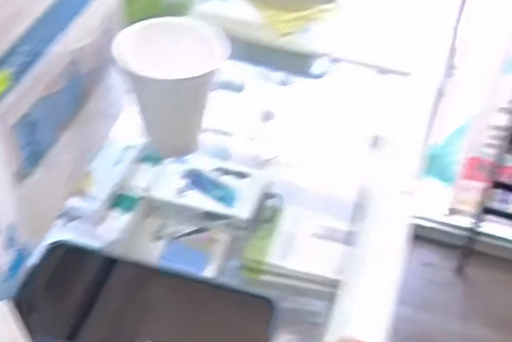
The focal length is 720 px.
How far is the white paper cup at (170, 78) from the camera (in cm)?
56.6
